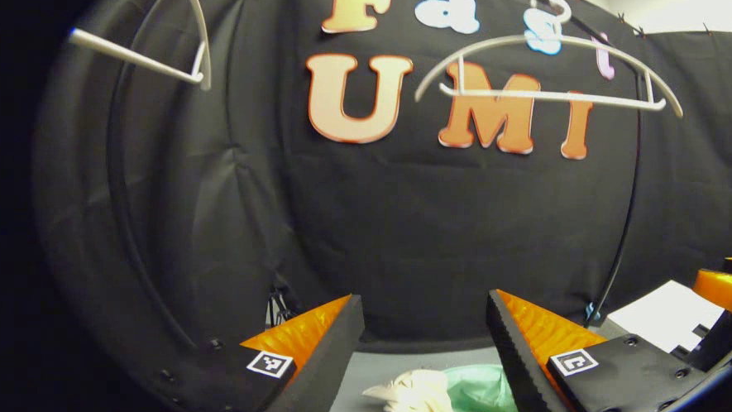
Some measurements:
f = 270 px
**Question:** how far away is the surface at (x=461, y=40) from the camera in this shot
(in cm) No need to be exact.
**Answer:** 63 cm

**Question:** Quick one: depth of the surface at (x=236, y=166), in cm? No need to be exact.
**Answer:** 77 cm

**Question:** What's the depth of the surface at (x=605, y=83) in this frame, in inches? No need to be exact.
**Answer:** 22 in

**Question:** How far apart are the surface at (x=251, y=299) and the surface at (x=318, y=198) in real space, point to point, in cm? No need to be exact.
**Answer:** 45 cm

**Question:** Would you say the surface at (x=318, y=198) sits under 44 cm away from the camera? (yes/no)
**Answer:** no

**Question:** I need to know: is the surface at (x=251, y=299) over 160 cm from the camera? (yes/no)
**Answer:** no

